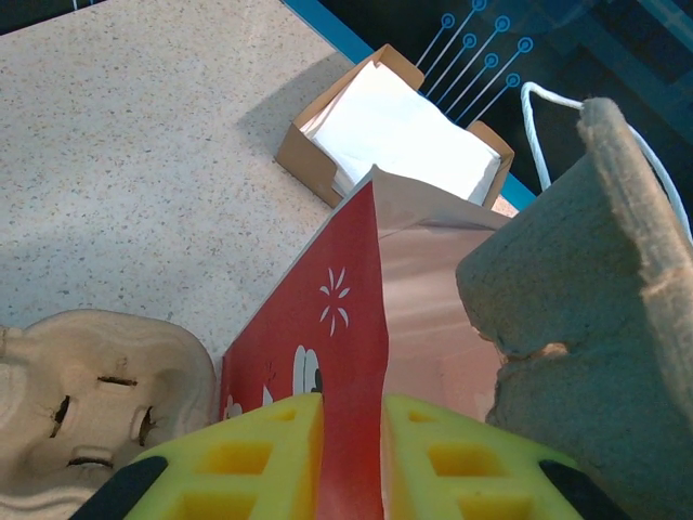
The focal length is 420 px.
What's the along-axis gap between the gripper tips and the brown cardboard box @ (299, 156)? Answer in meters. 0.341 meters
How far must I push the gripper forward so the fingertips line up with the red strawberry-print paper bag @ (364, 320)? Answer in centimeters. 2.0 centimeters
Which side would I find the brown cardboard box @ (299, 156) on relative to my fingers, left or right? left
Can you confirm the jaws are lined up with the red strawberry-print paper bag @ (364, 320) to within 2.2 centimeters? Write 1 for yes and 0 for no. 1
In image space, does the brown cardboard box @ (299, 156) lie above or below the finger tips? above
